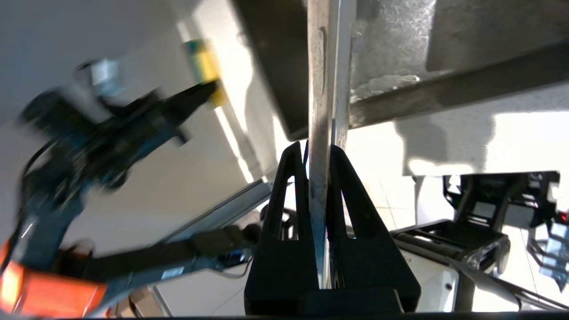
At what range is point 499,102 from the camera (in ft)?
1.082

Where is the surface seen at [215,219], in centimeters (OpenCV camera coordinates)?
(-18.9, 15.5, 76.8)

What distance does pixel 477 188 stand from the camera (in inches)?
40.01

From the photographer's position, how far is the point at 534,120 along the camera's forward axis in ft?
1.021

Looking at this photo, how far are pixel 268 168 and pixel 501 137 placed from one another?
21.73 inches

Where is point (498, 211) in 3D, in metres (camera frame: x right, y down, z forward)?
(0.697, 0.165, 0.931)

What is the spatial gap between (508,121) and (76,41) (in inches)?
34.65

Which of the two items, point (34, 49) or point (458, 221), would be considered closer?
point (34, 49)

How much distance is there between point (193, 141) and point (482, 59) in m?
0.669

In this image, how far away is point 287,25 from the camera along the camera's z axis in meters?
0.701

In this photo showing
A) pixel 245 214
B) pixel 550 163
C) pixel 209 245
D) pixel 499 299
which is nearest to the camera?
pixel 550 163

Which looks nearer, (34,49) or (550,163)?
(550,163)

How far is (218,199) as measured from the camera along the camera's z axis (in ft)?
2.660

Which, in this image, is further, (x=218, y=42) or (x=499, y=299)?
(x=218, y=42)

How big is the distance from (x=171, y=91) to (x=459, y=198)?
1081 mm

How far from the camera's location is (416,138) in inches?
16.69

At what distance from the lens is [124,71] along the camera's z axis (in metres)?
0.736

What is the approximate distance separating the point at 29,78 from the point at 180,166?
376 mm

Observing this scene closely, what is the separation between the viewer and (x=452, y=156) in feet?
1.288

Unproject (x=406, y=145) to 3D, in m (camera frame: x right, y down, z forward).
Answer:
(0.184, -0.025, 0.441)

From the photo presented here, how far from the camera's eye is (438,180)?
115.3 cm

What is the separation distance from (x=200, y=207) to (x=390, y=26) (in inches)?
25.32

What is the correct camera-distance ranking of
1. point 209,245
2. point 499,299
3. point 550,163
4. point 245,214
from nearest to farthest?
1. point 550,163
2. point 499,299
3. point 209,245
4. point 245,214
